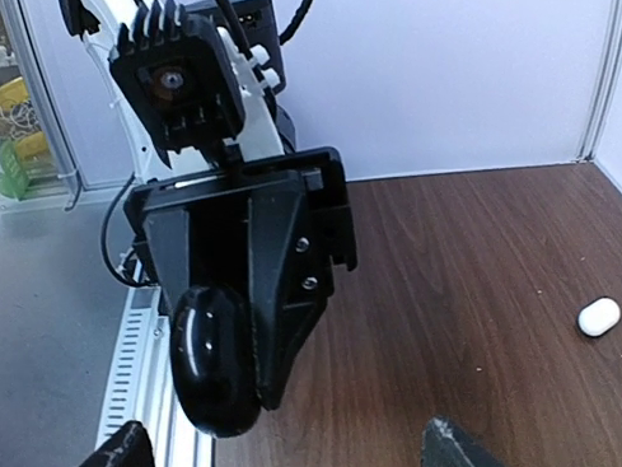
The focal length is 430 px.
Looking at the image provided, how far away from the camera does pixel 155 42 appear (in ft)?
0.372

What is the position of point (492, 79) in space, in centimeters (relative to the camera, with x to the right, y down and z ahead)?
(31.6, -25.9, 66.6)

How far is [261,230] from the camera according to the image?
154 mm

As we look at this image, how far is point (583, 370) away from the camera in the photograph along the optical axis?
1.382 ft

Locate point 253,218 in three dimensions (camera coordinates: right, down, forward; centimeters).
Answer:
(-2.1, -0.6, 15.7)

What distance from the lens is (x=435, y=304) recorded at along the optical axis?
514 mm

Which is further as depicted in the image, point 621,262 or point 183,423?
point 621,262

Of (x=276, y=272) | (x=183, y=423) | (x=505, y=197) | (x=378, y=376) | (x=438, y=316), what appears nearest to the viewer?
(x=276, y=272)

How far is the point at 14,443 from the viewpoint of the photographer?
0.370 metres

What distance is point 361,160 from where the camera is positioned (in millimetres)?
746

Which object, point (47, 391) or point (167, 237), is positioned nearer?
point (167, 237)

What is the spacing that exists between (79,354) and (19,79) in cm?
80.6

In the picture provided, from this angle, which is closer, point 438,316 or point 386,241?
point 438,316

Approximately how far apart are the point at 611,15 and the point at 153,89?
83.3 cm

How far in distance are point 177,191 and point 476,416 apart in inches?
15.05

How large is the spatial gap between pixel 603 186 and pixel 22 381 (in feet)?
3.177

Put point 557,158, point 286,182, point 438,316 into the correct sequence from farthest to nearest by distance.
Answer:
point 557,158 > point 438,316 > point 286,182

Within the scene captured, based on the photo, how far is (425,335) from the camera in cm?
48.2

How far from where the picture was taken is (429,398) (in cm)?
42.2

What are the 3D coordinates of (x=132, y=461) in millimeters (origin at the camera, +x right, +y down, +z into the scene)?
(-38, 50, 80)

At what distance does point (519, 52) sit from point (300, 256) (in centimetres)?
66.7

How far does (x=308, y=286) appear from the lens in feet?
0.591

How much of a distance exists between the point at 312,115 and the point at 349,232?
0.520 meters
